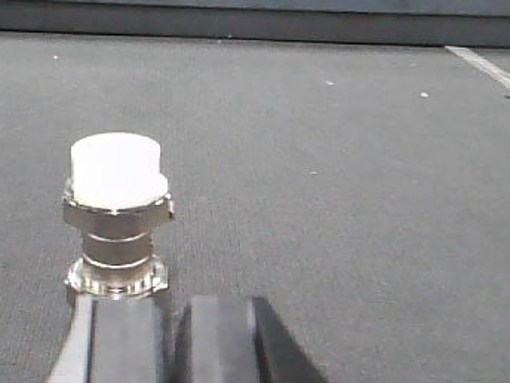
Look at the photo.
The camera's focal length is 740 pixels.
> How far should the hand move laterally to line up with the valve at pixel x=120, y=217?
Left 2 centimeters.
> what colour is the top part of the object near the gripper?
the top part is white.
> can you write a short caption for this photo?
a shiny metal fitting with a pale cap stands in front of a gripper's fingers.
> How far forward, along the gripper's axis, is the valve at pixel x=120, y=217 from the tips of the jaws?
Approx. 20 centimeters.
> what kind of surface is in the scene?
a flat, dark grey textured surface
